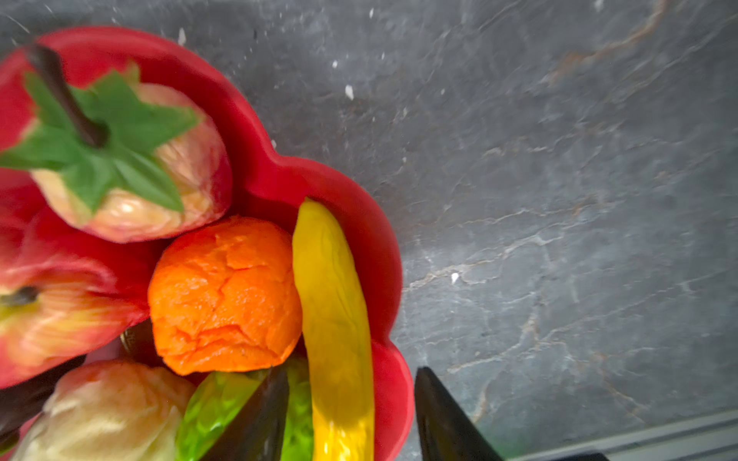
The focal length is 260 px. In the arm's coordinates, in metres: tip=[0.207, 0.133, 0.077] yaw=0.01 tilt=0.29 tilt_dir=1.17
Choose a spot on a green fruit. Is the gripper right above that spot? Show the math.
Green fruit: at (224, 392)
Going straight down, the gripper lands at: (350, 377)
Error right in the picture ≈ -0.053 m
Error up in the picture ≈ -0.019 m
Picture right, in the arm's axes = (cos(yaw), sin(yaw)) = (cos(0.01), sin(0.01)) = (1.000, 0.010)
Picture up, in the arm's axes = (-sin(yaw), cos(yaw)) = (-0.010, 1.000)
Move = error right × picture right + error up × picture up = -0.053 × (1.000, 0.010) + (-0.019) × (-0.010, 1.000) = (-0.053, -0.020) m
New position = tip + move = (0.207, 0.133) + (-0.053, -0.020) = (0.154, 0.113) m
Length of the move = √((-0.053)² + (-0.020)²) = 0.057 m
Lined up (within 0.02 m)? 0.057 ≥ 0.02, so no
